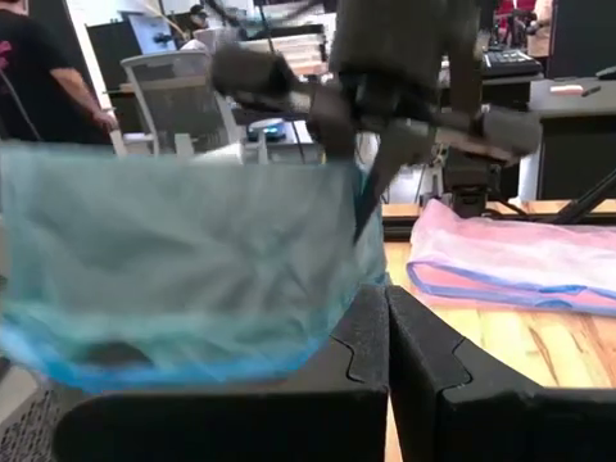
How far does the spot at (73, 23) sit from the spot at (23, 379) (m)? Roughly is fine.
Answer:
Approximately 2.2 metres
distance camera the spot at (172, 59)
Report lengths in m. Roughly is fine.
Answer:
Approximately 2.1 metres
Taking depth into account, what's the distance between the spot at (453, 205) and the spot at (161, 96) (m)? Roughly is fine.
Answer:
Approximately 1.9 metres
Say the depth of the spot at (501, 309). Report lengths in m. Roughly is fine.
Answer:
Approximately 0.5 metres
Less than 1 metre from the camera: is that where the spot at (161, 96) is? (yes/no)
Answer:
No
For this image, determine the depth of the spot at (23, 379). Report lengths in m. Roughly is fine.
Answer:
Approximately 1.8 metres
